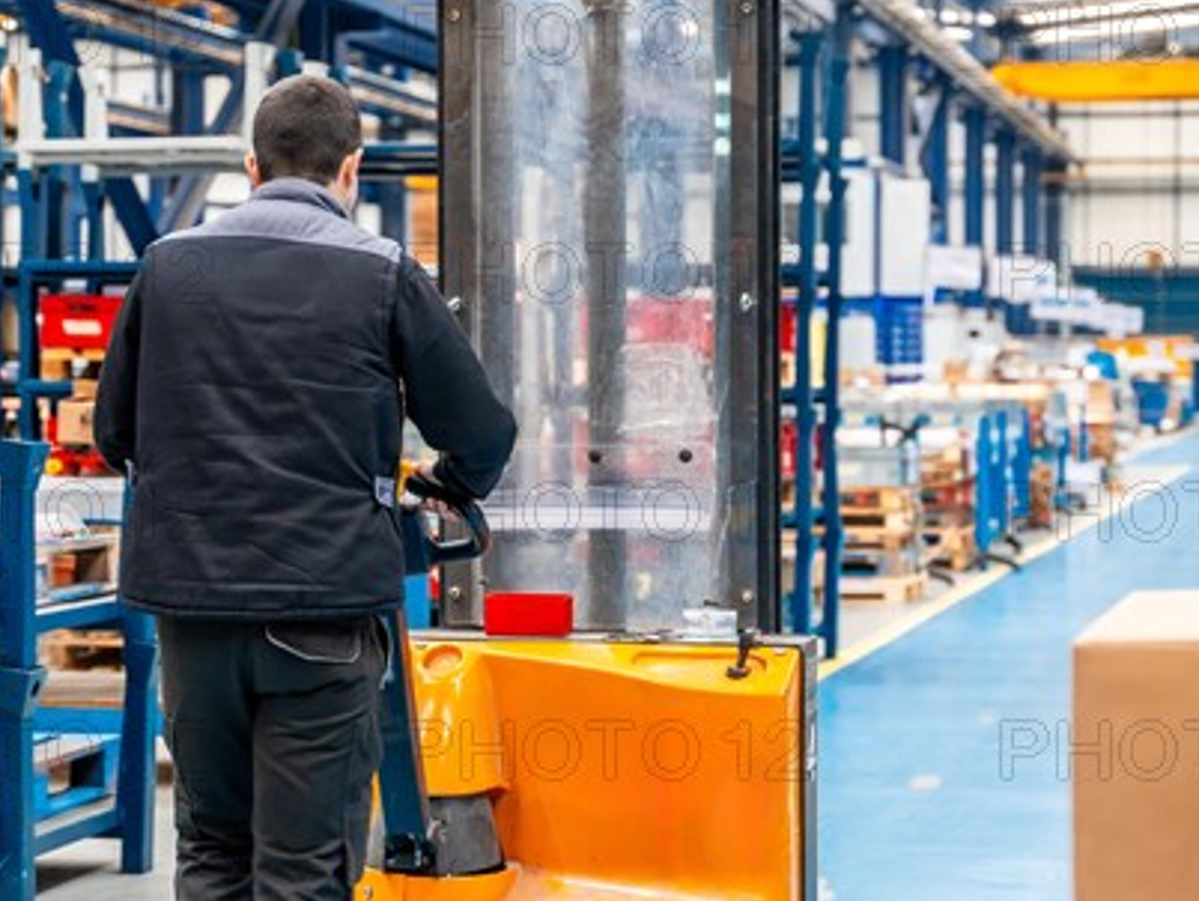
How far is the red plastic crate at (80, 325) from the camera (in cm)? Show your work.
Edges: (37, 317), (117, 317)
True size: about 32.2 cm
Size in the image = 117 - 37 = 80 px
Focal length: about 2110 px
Distance = focal length * true size / size in the image = 2110 * 32.2 / 80 = 849.3 cm
